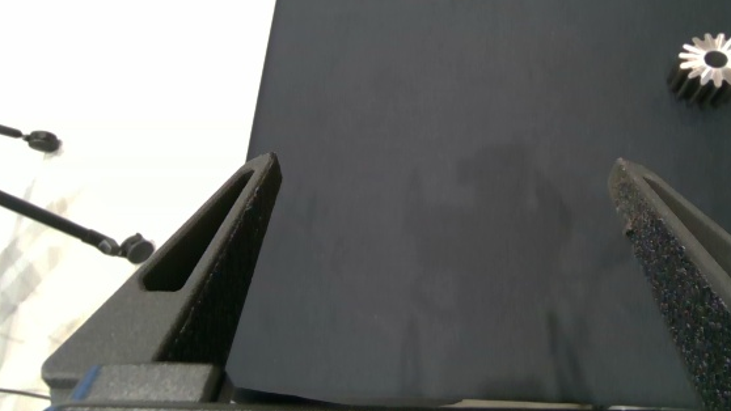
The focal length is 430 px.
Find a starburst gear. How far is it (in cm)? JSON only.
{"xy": [712, 70], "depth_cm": 32.4}
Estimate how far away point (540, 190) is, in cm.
35.2
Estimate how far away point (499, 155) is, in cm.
37.2
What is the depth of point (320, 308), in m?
0.36
